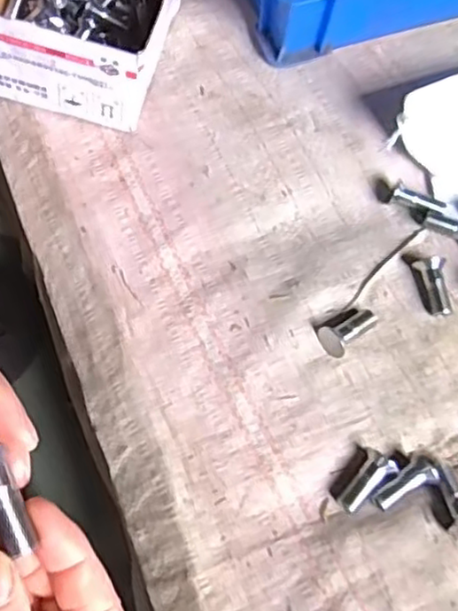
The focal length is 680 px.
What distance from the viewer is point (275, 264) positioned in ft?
1.50

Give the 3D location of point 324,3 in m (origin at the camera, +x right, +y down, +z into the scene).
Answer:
(0.065, -0.208, 0.463)

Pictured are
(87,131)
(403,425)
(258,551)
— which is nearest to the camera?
(258,551)

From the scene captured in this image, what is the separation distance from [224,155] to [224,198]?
33 millimetres

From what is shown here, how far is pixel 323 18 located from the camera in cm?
48.2

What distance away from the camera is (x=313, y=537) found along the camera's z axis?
397 millimetres

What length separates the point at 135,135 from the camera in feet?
1.55

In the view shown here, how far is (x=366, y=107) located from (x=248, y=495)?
0.29 meters

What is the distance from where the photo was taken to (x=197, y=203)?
46.3 cm

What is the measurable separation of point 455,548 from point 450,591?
2.1 centimetres

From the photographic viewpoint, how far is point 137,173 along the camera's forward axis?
1.518ft

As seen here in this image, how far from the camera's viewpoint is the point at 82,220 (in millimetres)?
439

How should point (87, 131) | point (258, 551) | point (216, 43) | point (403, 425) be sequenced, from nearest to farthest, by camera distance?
point (258, 551)
point (403, 425)
point (87, 131)
point (216, 43)

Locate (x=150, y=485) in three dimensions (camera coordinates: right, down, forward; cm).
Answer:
(-4.6, 9.7, 39.2)

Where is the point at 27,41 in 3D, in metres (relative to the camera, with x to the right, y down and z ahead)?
(-0.128, -0.168, 0.403)

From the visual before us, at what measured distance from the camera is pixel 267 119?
496mm

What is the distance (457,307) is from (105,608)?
31.0cm

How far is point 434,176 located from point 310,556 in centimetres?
26.5

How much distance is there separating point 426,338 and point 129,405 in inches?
7.32

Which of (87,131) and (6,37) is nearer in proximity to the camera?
(6,37)

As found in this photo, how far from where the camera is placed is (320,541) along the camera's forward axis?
15.58 inches

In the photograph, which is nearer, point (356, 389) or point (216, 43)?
point (356, 389)

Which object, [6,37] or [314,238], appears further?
[314,238]
